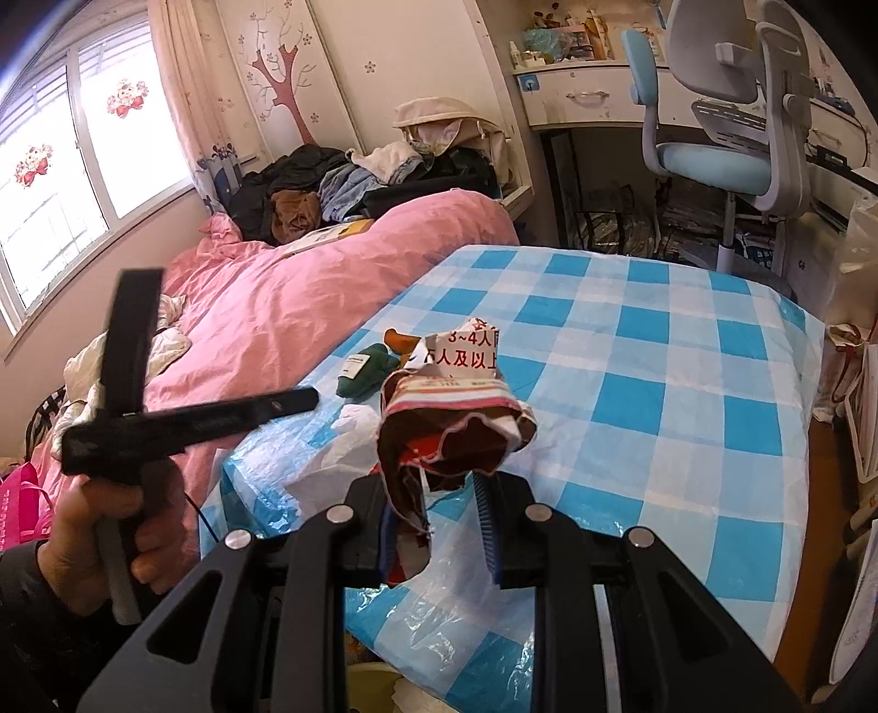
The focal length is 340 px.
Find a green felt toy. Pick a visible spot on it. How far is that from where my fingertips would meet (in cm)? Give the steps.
Where the fingertips would meet: pixel (441, 462), depth ≈ 12.9 cm
Green felt toy: pixel (364, 369), depth ≈ 32.5 cm
Ahead = object depth - fingertip depth = 32.5 - 12.9 = 19.6 cm
Right of the fingertips ≈ -7.4 cm
Down from the fingertips ≈ -3.6 cm
Total distance = sqrt(ahead^2 + right^2 + down^2) = sqrt(19.6^2 + (-7.4)^2 + (-3.6)^2) = 21.3 cm
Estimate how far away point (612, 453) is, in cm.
21.0
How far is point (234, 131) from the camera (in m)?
1.135
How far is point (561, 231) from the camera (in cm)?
114.6
